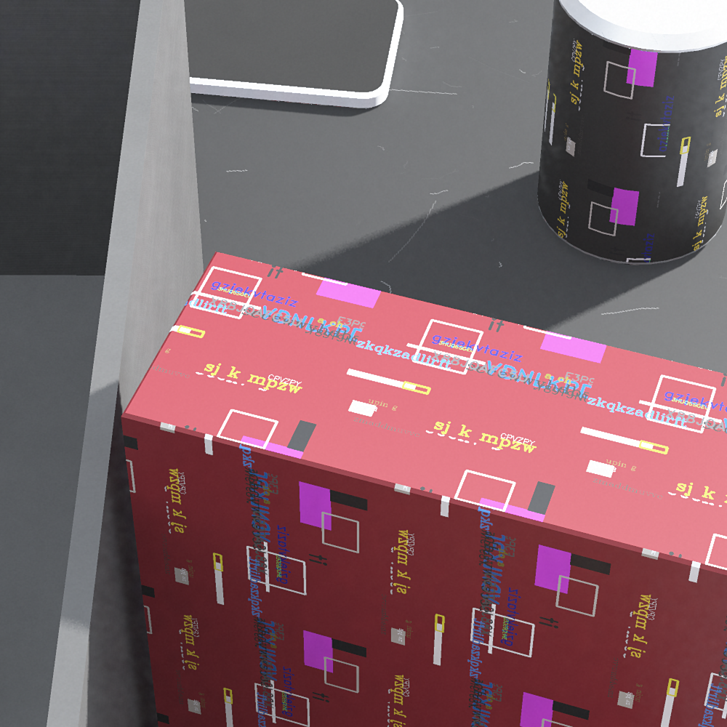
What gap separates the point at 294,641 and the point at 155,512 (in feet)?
0.165

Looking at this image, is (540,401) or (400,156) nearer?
(540,401)

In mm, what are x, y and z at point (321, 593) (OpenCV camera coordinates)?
(-10, 55, 491)

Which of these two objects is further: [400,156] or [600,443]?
[400,156]

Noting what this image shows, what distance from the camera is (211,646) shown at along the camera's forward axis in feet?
1.716

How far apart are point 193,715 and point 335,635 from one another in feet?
0.222

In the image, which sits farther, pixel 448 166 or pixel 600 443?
pixel 448 166

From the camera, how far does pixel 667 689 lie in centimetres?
47.3

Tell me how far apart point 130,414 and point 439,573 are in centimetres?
8.0

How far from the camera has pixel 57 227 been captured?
2.506ft

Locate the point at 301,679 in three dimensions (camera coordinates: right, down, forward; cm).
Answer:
(-1.6, 8.0, 52.0)

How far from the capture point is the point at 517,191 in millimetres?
821

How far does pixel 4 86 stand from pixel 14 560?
16.6cm

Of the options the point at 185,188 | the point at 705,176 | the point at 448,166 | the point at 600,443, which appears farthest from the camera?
the point at 448,166

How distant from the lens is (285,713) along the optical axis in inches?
21.00

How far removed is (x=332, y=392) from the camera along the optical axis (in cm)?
47.3

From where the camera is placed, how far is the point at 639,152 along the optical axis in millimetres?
746

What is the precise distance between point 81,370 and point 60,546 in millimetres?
82

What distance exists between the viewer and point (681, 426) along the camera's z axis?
46.6 cm

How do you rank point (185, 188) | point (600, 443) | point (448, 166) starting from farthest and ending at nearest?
point (448, 166) → point (185, 188) → point (600, 443)

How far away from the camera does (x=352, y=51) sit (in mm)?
870

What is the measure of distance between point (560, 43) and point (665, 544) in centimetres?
33.6

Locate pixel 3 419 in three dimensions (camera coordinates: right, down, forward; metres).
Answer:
(-0.128, 0.020, 0.730)
